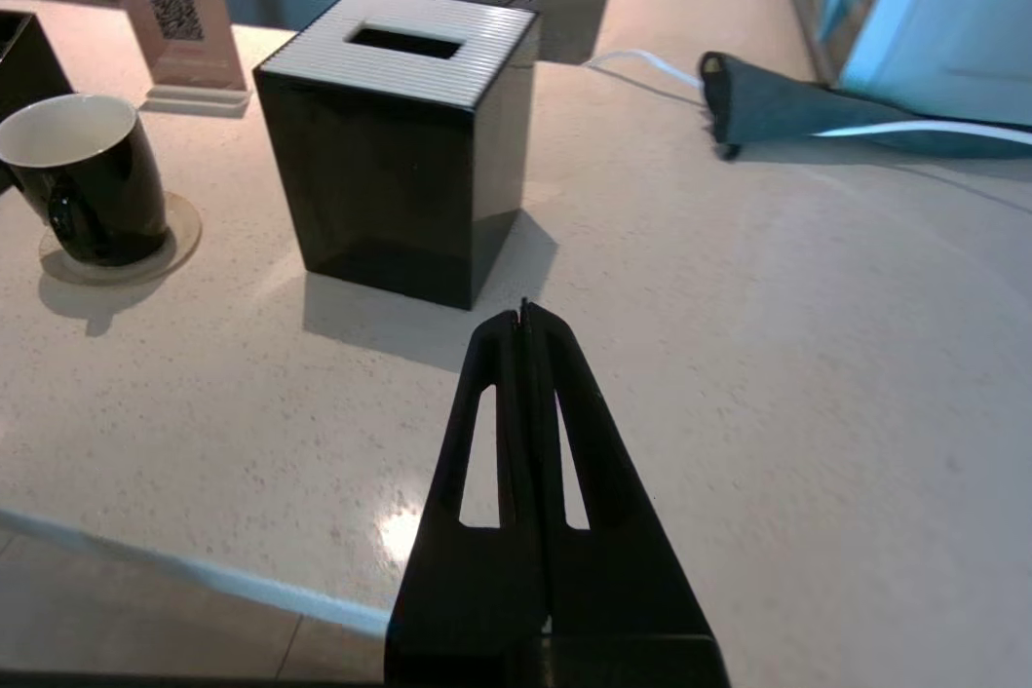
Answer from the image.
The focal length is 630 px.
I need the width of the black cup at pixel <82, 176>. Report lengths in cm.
Around 8.4 cm, I'd say.
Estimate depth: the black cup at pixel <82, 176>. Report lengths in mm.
About 397 mm from the camera.
